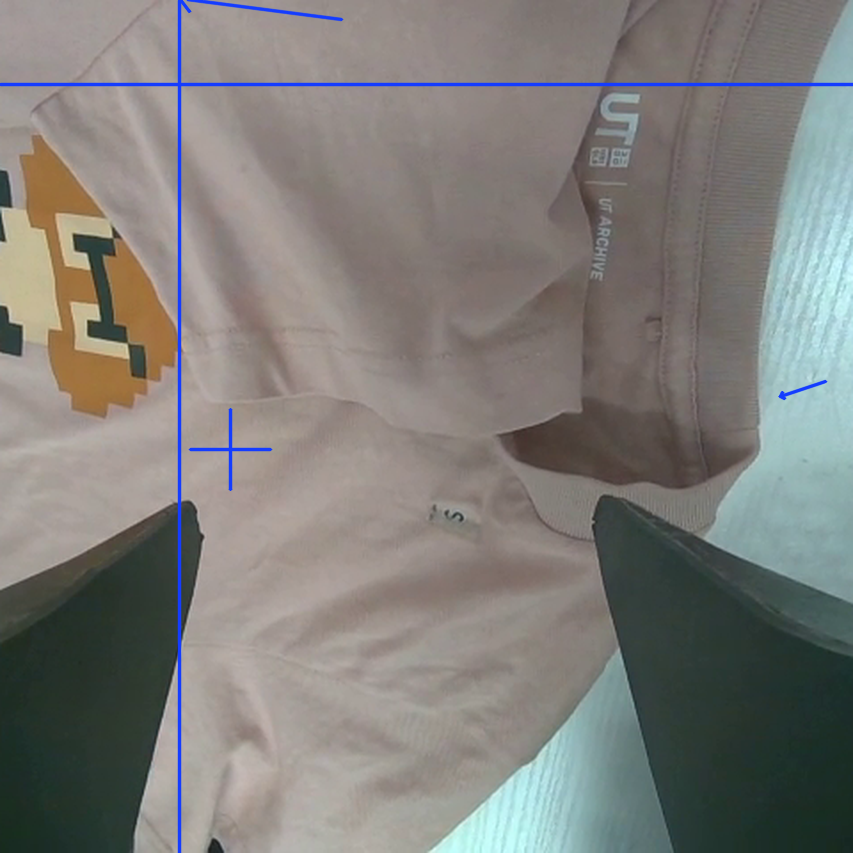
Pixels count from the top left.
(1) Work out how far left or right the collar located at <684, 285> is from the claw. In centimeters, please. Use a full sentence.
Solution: The left/right displacement of the collar located at <684, 285> relative to the tool tip is 8.2 centimetres right.
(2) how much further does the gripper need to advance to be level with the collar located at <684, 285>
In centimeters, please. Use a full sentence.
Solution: The collar located at <684, 285> lies ahead of the gripper tips, along the gripper axis, by 7.6 centimetres.
